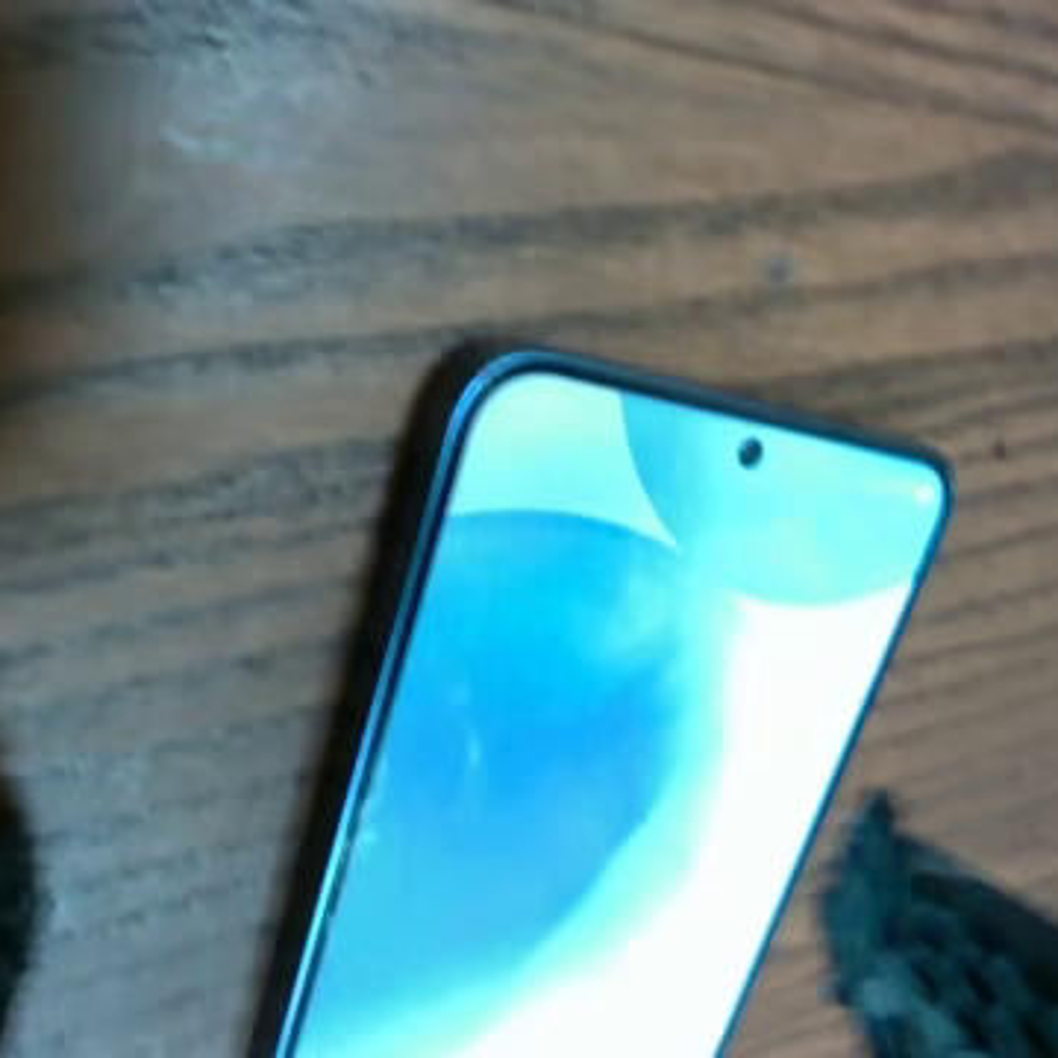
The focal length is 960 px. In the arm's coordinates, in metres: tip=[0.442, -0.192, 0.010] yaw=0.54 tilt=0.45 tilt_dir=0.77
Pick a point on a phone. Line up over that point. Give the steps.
Phone: pixel (665, 539)
Going straight down, the gripper lands at: (391, 805)
Offset right in the image ≈ 0.032 m
Offset up in the image ≈ 0.026 m
Image right, in the arm's axes = (cos(yaw), sin(yaw)) = (cos(0.54), sin(0.54)) = (0.858, 0.514)
Image up, in the arm's axes = (-sin(yaw), cos(yaw)) = (-0.514, 0.858)
Move = offset right × image right + offset up × image up = 0.032 × (0.858, 0.514) + 0.026 × (-0.514, 0.858) = (0.014, 0.039) m
New position = tip + move = (0.442, -0.192) + (0.014, 0.039) = (0.456, -0.153) m
Length of the move = √(0.014² + 0.039²) = 0.041 m
Already lined up (within 0.02 m)? 0.041 ≥ 0.02, so no
